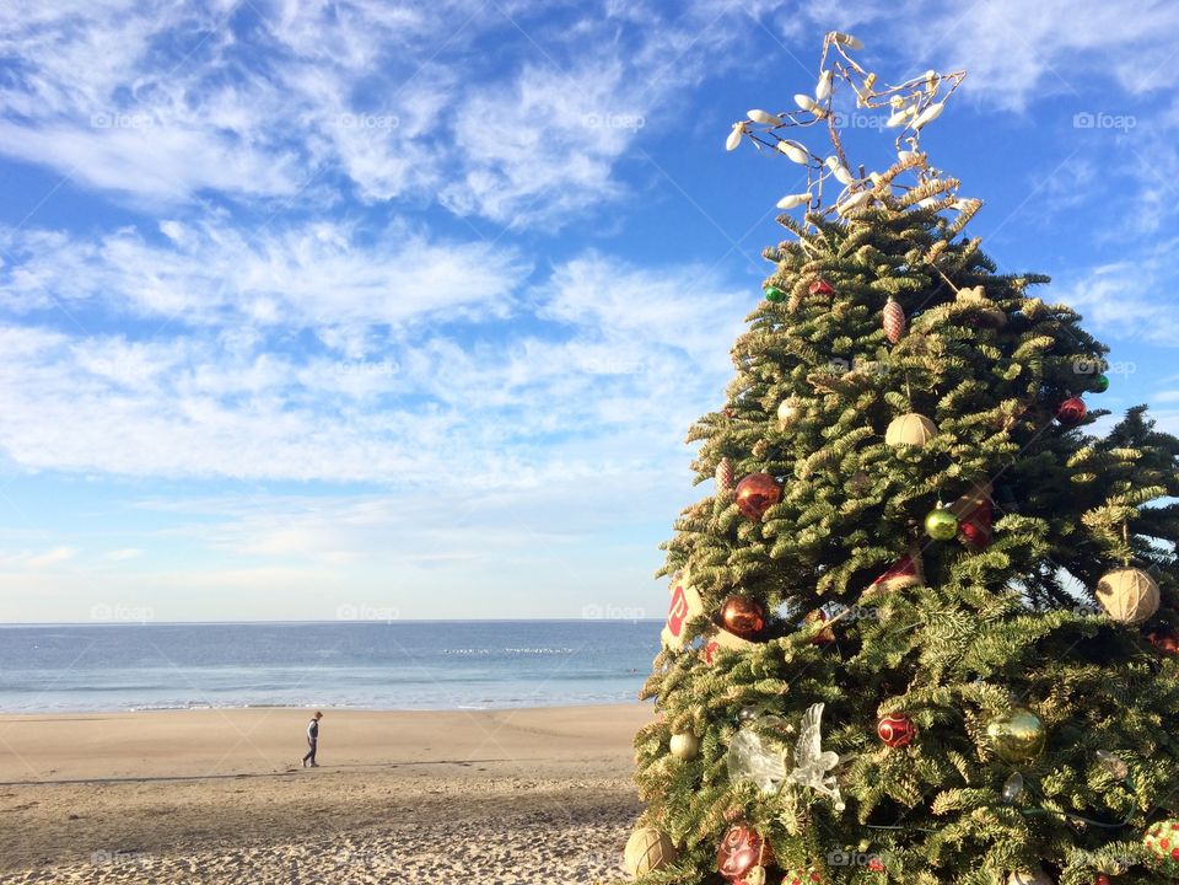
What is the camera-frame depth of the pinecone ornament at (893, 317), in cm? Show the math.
Edges: (891, 296), (892, 343)
Physical size across the view ≈ 29.4 cm
Apparent size = sqrt((892 - 891)^2 + (343 - 296)^2) = 47 px
Focal length ≈ 810 px
Depth = focal length * physical size / apparent size = 810 * 29.4 / 47 = 506.7 cm
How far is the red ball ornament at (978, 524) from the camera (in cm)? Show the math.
Edges: (982, 499), (980, 549)
Physical size across the view ≈ 26.9 cm
Apparent size = sqrt((982 - 980)^2 + (549 - 499)^2) = 50 px
Depth = focal length * physical size / apparent size = 810 * 26.9 / 50 = 435.8 cm
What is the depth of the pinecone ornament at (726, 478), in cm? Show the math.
Edges: (722, 457), (727, 495)
Physical size across the view ≈ 23.2 cm
Apparent size = sqrt((727 - 722)^2 + (495 - 457)^2) = 38 px
Depth = focal length * physical size / apparent size = 810 * 23.2 / 38 = 494.5 cm
